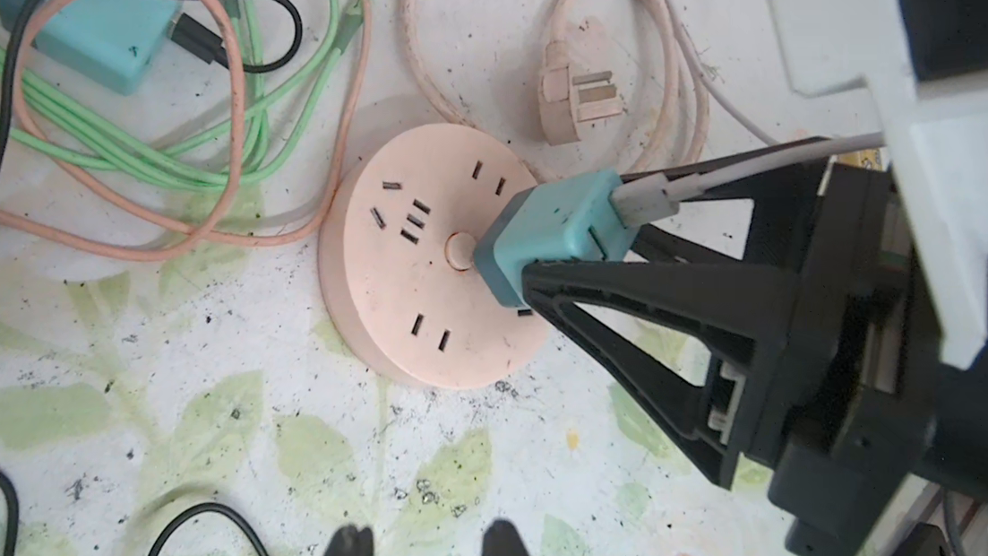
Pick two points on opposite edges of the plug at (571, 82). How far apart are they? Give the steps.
Physical size ~ 3.6 cm
Endpoints: (539, 90), (612, 73)
Size in the image = sqrt((612 - 539)**2 + (90 - 73)**2) = 75 px
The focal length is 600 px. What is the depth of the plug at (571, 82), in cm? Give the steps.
Depth = focal length * physical size / size in the image = 600 * 3.6 / 75 = 28.8 cm
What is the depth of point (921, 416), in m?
0.119
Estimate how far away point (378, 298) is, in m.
0.222
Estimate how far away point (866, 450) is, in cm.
12.5
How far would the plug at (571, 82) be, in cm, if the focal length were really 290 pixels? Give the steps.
Depth = focal length * physical size / size in the image = 290 * 3.6 / 75 = 13.9 cm
